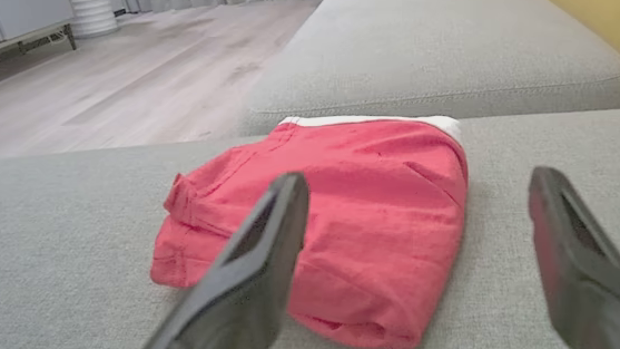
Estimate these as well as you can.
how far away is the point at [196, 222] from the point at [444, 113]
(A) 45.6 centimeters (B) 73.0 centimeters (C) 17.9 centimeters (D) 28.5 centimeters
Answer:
A
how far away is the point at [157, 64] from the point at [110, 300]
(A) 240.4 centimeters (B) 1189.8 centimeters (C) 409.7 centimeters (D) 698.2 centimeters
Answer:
A
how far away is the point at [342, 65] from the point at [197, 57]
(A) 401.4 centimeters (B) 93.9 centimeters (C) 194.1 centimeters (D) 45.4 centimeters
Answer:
C
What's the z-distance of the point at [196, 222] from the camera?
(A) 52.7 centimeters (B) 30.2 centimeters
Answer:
B
